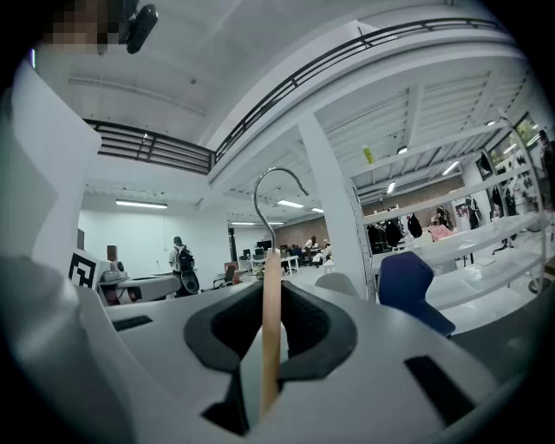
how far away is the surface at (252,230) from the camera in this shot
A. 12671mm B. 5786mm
B
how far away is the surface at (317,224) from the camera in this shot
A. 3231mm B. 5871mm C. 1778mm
B
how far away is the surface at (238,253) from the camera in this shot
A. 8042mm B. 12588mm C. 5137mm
C
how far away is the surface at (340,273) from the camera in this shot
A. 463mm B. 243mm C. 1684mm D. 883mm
D
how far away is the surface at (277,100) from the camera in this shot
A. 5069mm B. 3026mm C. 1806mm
C
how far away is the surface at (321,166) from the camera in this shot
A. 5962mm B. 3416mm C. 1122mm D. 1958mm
C
